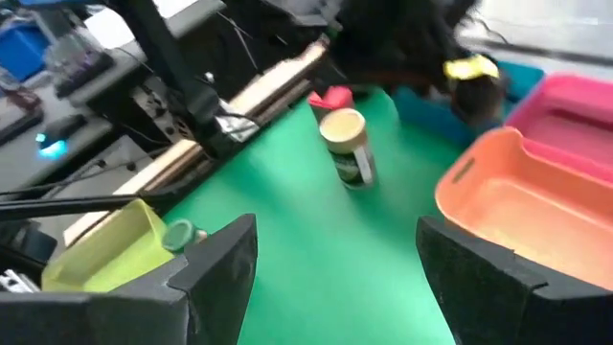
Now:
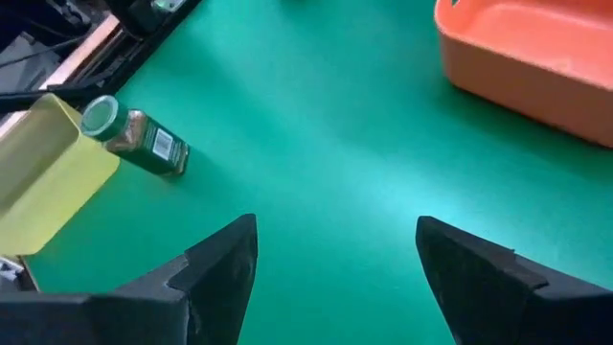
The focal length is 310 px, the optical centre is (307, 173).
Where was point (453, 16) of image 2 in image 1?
[452, 196]
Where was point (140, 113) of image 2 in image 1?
[204, 233]
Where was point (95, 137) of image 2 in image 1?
[172, 251]
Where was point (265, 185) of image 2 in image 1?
[292, 304]
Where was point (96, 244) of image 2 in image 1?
hidden
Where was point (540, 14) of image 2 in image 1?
[527, 193]
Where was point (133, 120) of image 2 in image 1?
[199, 237]
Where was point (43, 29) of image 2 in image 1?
[141, 135]
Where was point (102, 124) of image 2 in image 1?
[179, 241]
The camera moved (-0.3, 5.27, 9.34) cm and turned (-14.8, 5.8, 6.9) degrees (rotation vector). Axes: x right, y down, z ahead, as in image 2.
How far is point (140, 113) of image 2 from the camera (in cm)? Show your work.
Same point in image 1: (204, 233)
Lens distortion: small
Corrected for the turn = (204, 233) rotated by (14.8, -5.8, -6.9) degrees = (174, 167)
Shift in y = 167 - 113 = 54 px
Pixels from centre = 167 - 173 = -6 px
Depth = (focal length * move down - pixels from centre * move ahead) / shift = (310 * 5.27 - (-6) * 9.34) / 54 = (1633.7 - (-56.04)) / 54 = 1689.74 / 54 = 31.3 cm
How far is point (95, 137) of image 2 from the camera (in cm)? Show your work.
Same point in image 1: (172, 251)
Lens distortion: small
Corrected for the turn = (172, 251) rotated by (14.8, -5.8, -6.9) degrees = (145, 189)
Shift in y = 189 - 137 = 52 px
Pixels from centre = 189 - 173 = 16 px
Depth = (focal length * move down - pixels from centre * move ahead) / shift = (310 * 5.27 - 16 * 9.34) / 52 = (1633.7 - 149.44) / 52 = 1484.26 / 52 = 28.5 cm
